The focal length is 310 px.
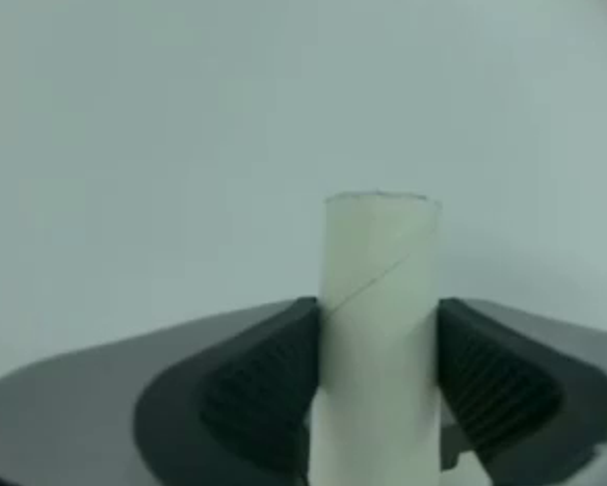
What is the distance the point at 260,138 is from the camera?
0.243 m

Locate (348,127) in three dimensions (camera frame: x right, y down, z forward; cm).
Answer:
(3.7, -10.0, 26.1)

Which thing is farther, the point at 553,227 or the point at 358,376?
the point at 553,227

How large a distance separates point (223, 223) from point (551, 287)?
36.1 centimetres

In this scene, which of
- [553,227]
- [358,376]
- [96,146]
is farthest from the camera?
[553,227]

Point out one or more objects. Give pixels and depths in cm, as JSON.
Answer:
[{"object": "bare cardboard tube", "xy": [381, 312], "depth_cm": 10.6}]

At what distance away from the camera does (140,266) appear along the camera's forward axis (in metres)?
0.221

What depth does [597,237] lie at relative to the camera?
344 mm

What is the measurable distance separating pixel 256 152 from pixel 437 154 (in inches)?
6.87

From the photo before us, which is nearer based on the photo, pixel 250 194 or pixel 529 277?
pixel 250 194

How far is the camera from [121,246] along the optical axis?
21.9cm

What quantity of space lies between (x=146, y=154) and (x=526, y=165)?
1.315 ft

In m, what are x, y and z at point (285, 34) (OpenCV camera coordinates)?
(-0.025, -0.188, 0.251)

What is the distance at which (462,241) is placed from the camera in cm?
28.3

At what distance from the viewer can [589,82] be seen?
15.33 inches

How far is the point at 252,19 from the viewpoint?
24.3 cm

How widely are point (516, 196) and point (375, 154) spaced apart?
0.187 meters

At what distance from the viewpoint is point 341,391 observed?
0.389 feet
